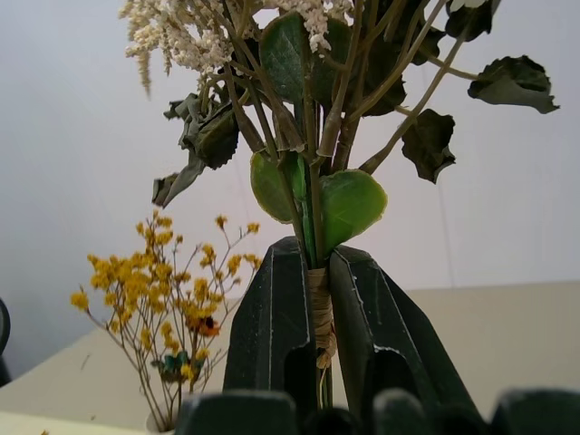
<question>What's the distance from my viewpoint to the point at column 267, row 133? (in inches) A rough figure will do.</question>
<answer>4 in or so.</answer>
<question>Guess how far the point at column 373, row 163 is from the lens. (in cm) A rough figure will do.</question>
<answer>Close to 11 cm.</answer>
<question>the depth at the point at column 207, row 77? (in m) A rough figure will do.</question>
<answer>About 0.11 m from the camera.</answer>
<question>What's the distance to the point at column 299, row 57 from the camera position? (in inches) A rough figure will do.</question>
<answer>About 4 in.</answer>
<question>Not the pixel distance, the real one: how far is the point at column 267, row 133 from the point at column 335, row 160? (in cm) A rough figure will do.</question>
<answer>Around 2 cm, point to point.</answer>
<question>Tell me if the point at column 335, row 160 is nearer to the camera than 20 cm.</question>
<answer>yep</answer>
